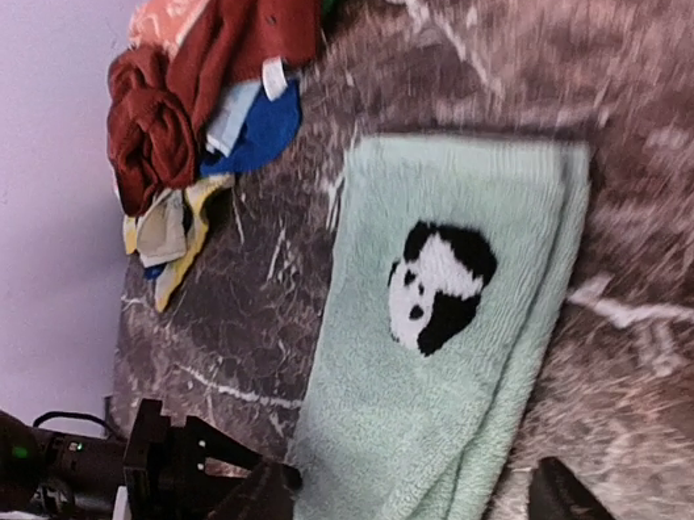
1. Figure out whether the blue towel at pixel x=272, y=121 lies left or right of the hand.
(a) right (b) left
b
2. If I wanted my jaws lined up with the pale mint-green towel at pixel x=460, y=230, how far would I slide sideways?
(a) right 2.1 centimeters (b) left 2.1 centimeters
a
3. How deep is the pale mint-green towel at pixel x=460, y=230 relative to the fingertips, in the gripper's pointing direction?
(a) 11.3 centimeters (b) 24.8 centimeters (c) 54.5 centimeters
a
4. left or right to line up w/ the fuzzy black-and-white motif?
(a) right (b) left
a
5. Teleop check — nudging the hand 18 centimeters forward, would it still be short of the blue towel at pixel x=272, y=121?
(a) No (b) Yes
b
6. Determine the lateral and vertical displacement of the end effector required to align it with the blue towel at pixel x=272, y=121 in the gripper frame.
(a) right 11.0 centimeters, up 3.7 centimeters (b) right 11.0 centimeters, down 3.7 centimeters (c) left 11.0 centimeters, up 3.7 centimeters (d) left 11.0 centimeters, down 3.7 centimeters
c
